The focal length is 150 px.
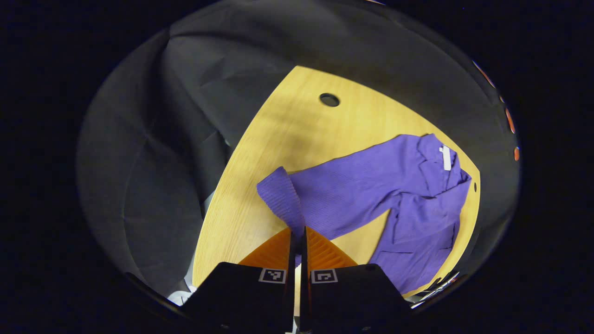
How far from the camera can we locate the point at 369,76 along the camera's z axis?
30.9 centimetres

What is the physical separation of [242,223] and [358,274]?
0.669ft

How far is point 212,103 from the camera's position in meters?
0.46

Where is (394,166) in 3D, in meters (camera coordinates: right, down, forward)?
(0.219, -0.012, 0.283)

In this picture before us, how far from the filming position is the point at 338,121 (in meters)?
0.29

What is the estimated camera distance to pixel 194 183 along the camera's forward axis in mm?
584

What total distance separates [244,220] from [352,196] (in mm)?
193

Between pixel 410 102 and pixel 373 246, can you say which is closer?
pixel 373 246

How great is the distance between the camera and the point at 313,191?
0.24m

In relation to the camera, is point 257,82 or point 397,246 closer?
point 397,246

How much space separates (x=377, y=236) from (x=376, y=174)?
14.1 cm

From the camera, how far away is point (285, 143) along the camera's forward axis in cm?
26.3

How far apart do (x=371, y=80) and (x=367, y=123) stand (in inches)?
7.72

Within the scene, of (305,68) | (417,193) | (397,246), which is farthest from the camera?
(305,68)

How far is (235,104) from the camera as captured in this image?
0.49 metres

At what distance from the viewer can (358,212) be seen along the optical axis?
24.1 cm

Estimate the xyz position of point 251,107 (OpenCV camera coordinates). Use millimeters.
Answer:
(-179, -286, 517)

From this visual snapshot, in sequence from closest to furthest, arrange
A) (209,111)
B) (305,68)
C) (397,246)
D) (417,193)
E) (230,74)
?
1. (397,246)
2. (417,193)
3. (305,68)
4. (230,74)
5. (209,111)

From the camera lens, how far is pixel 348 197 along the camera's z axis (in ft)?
0.82

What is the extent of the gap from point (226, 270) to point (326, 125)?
0.30 metres

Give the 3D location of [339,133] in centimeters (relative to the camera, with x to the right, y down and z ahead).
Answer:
(8.6, -8.7, 28.2)

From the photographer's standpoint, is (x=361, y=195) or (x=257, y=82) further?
(x=257, y=82)

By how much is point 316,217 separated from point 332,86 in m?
0.35
